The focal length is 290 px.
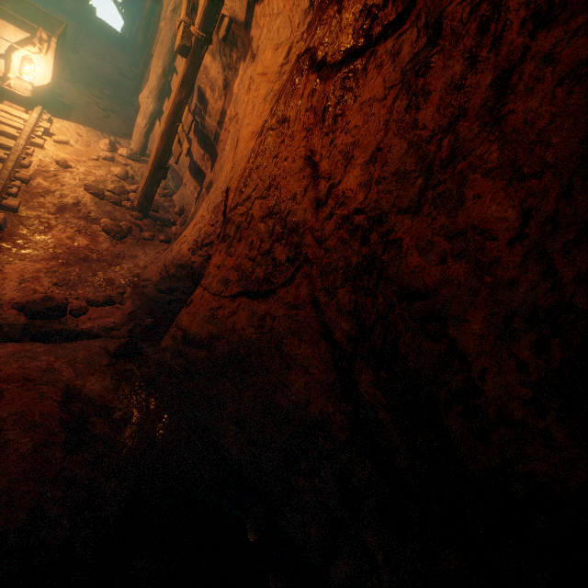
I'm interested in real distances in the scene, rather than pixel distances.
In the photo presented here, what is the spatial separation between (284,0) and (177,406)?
159 inches

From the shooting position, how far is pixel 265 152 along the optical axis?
273 centimetres

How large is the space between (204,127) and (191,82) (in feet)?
3.82

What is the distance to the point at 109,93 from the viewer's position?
868cm

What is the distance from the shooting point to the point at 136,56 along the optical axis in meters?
11.1

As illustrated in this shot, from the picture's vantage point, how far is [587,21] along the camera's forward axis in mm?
1030

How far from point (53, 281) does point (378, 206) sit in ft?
12.7

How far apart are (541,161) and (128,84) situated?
13.2 metres

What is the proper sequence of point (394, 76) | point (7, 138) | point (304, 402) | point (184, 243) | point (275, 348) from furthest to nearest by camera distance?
point (7, 138)
point (184, 243)
point (275, 348)
point (304, 402)
point (394, 76)

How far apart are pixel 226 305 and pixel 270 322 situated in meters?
0.56

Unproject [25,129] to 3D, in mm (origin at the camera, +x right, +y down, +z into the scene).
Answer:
(-4613, -2831, 5047)

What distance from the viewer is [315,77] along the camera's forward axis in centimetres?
219

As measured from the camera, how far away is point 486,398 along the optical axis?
41.4 inches

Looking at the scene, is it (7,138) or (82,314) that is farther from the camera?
(7,138)

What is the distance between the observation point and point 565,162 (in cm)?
99

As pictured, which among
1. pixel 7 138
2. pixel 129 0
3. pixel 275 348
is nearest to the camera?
pixel 275 348

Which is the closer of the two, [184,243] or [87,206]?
[184,243]

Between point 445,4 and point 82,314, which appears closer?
point 445,4

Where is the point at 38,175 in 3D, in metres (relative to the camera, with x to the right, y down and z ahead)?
(-4.06, -1.89, 4.66)

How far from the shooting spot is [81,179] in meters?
5.05

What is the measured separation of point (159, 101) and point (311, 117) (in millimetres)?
5888

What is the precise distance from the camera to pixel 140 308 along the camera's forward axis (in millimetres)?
3895

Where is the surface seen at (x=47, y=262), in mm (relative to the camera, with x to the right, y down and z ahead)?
(-3079, -396, 3670)
